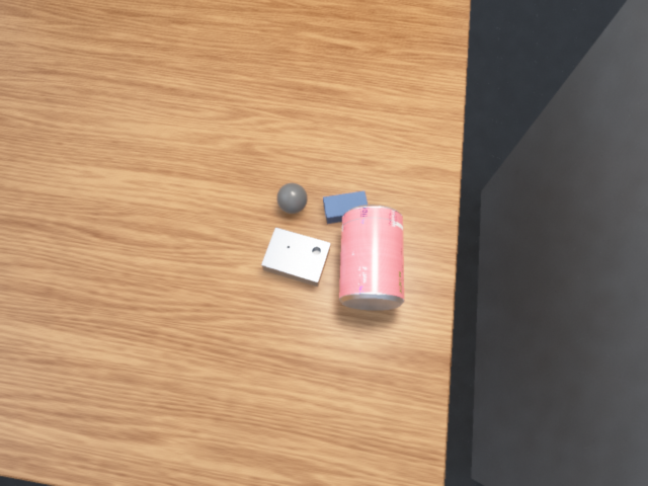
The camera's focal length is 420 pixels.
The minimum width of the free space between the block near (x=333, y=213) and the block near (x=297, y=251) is 33 mm.
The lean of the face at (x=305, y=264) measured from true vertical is 90°.
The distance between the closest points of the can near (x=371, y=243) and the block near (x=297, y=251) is 15 mm.
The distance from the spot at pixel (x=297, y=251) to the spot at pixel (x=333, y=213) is 69 mm.
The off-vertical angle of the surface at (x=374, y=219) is 87°.
